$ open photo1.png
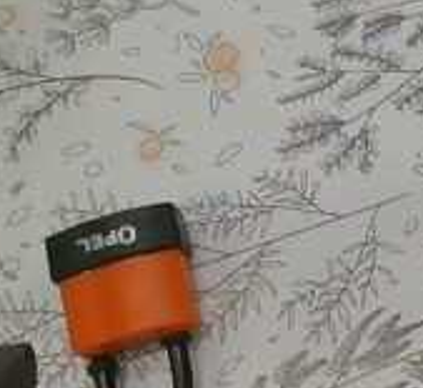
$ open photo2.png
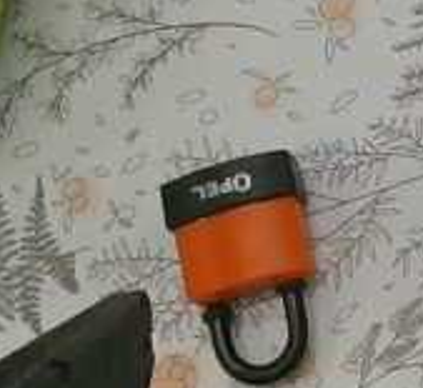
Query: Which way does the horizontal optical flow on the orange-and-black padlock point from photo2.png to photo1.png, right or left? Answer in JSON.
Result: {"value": "left"}
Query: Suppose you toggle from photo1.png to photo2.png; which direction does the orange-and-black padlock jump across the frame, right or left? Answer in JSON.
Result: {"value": "right"}
